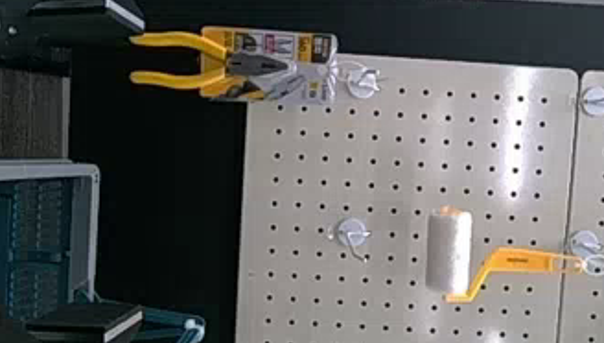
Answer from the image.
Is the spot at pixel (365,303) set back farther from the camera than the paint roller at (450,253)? Yep
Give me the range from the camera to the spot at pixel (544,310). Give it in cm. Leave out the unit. 47.0
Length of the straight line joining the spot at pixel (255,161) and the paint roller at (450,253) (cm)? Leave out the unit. 24.8
